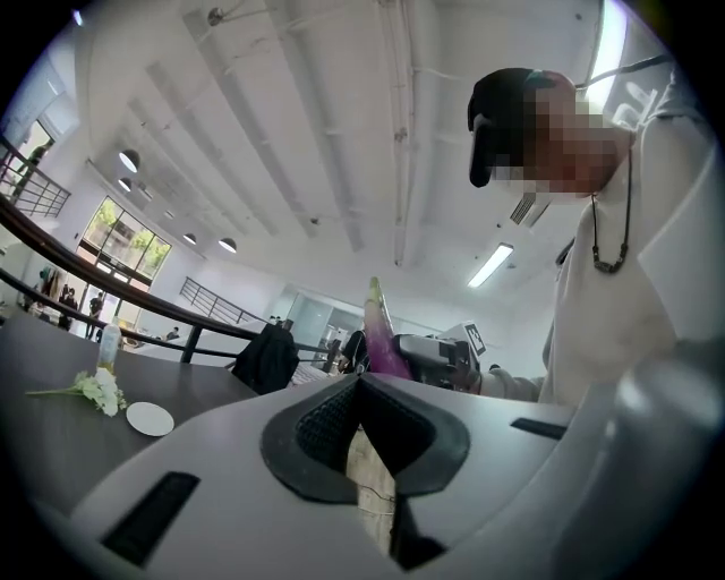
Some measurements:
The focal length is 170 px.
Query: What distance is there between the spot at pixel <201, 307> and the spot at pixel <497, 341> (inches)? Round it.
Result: 341 in
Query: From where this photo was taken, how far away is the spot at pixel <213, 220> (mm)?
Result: 4615 mm
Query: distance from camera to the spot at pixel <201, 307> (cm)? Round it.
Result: 468 cm
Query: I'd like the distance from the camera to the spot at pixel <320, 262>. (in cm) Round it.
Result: 470 cm
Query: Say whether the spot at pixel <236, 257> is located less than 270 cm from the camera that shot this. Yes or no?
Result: no
